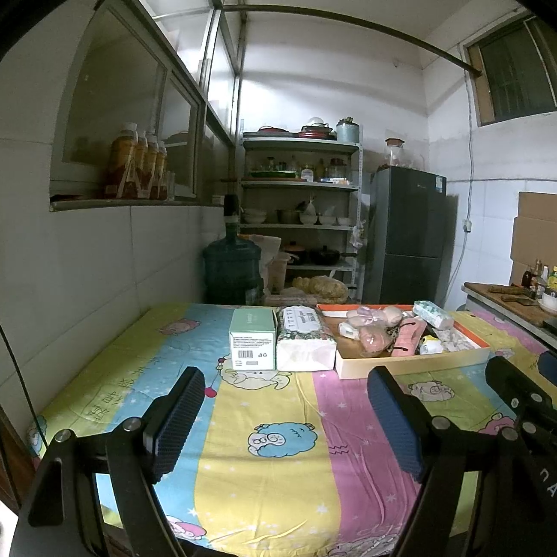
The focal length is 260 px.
(1) Which way, left or right, should the shelf rack at pixel x=298, y=226 be dragged across the image to reach the orange-rimmed shallow box at pixel x=410, y=364?
Solution: right
(2) To reach where the orange-rimmed shallow box at pixel x=410, y=364 sits, must the shelf rack at pixel x=298, y=226 move closer to the camera or farther from the camera?
Solution: closer
(3) In the image, should the orange-rimmed shallow box at pixel x=410, y=364 move up or down to reach the striped cartoon cloth at pixel x=273, y=463?
Solution: down
(4) If the robot picked up the orange-rimmed shallow box at pixel x=410, y=364, which horizontal direction would it need to carry it to reach the striped cartoon cloth at pixel x=273, y=463?
Solution: left
